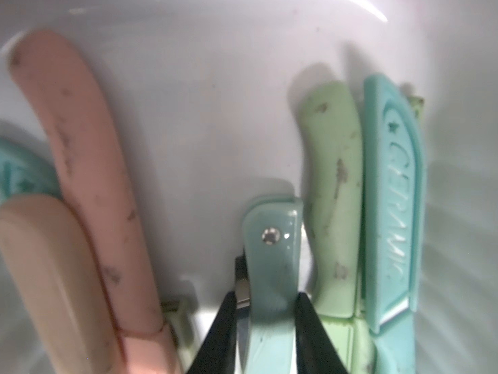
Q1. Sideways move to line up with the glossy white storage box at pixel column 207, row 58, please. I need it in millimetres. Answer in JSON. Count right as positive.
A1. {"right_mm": -17}

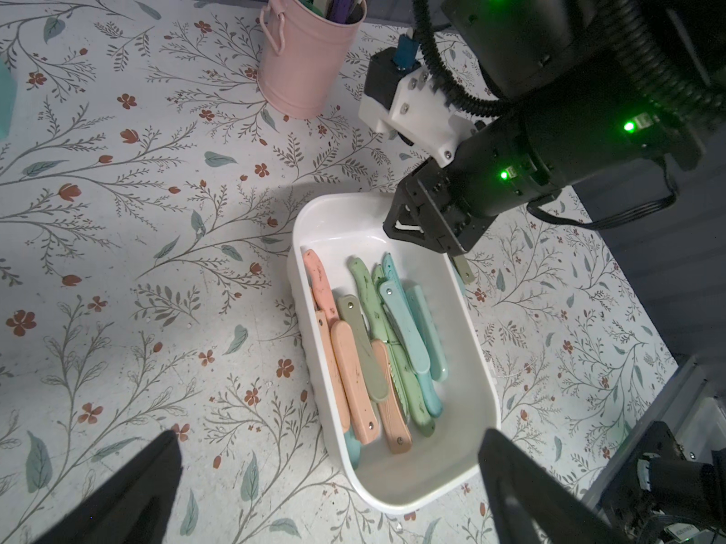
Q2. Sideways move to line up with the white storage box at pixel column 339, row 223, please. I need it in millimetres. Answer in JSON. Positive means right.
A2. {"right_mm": 12}

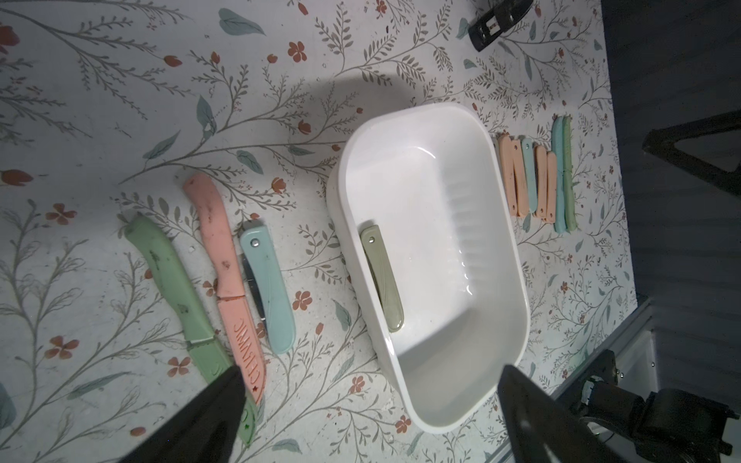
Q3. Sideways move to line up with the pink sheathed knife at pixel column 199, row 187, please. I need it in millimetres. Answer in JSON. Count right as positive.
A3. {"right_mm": -119}

